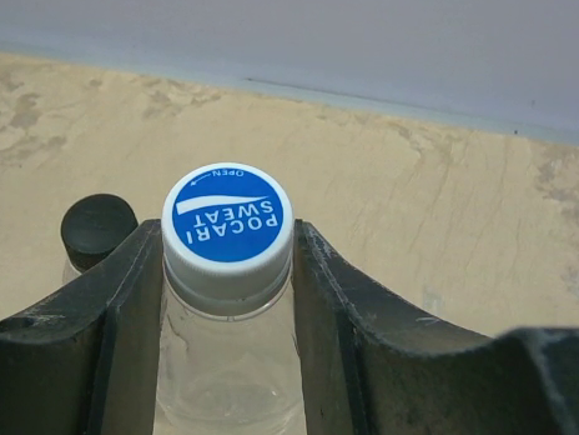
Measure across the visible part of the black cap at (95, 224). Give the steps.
Physical span ~ 2.9 cm
Opposite edges: (67, 253), (122, 198)
Apparent span = sqrt((122 - 67)**2 + (253 - 198)**2) = 78 px
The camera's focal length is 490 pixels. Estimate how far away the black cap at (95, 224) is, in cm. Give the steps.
Depth = focal length * physical span / apparent span = 490 * 2.9 / 78 = 18.2 cm
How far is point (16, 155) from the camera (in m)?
0.420
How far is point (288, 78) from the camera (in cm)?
49.4
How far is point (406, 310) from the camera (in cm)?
8.3
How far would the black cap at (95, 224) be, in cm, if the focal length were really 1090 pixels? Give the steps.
Depth = focal length * physical span / apparent span = 1090 * 2.9 / 78 = 40.5 cm
